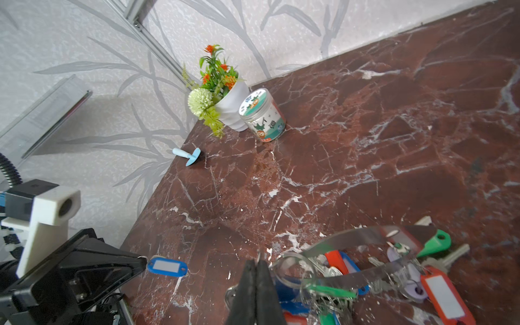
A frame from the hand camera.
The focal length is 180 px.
Along whichever side is longest, how long is the jar?
Answer:
11.4 centimetres
Width across the jar, please.
Answer:
7.7 centimetres
What distance is the green key at pixel column 439, row 243 from the camera at?
Answer:
18.8 centimetres
depth from camera for the jar
Answer:
38.9 centimetres
